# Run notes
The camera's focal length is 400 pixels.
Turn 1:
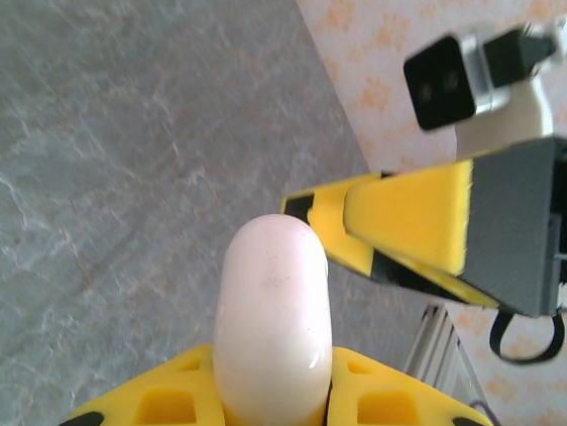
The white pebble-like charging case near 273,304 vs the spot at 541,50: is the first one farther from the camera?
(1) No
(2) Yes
1
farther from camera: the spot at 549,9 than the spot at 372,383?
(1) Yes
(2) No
1
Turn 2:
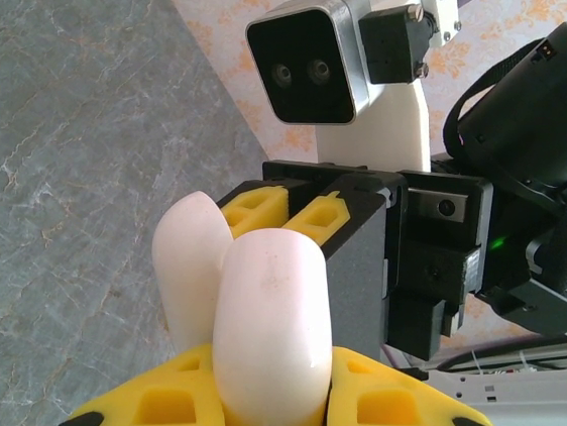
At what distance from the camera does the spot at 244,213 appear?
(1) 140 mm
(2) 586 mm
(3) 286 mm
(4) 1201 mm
1
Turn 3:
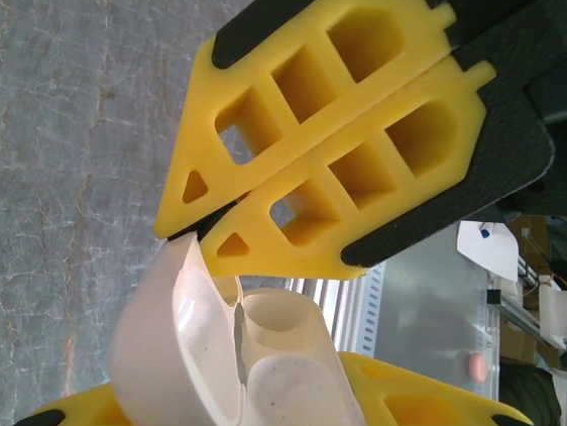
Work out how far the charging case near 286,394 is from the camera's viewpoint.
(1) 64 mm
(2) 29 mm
1
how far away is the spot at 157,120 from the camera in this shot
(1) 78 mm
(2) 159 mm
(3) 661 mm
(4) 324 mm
4
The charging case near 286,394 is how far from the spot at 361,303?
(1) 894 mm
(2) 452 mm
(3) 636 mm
2
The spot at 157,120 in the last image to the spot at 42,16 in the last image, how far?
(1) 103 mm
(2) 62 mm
1
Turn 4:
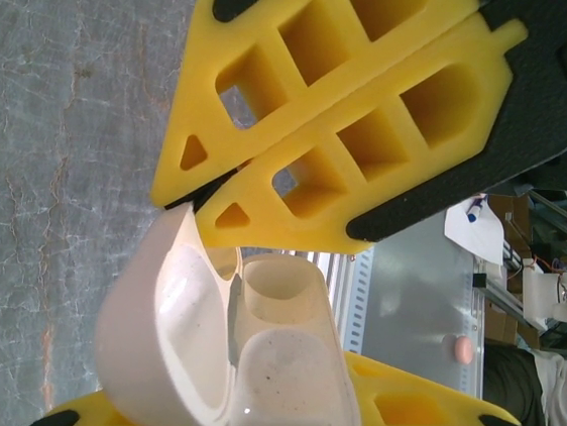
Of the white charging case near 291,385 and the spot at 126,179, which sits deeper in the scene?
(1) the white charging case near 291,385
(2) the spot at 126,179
2
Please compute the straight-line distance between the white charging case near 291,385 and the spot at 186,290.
23 mm
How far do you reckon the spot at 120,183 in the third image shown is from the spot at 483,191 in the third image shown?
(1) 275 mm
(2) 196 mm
1
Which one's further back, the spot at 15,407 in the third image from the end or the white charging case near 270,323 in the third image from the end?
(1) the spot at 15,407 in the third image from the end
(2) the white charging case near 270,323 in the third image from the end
1
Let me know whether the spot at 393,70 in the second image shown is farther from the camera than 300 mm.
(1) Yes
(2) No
2
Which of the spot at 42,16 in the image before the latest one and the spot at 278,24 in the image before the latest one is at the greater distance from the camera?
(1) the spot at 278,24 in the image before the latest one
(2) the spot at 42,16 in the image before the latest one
2
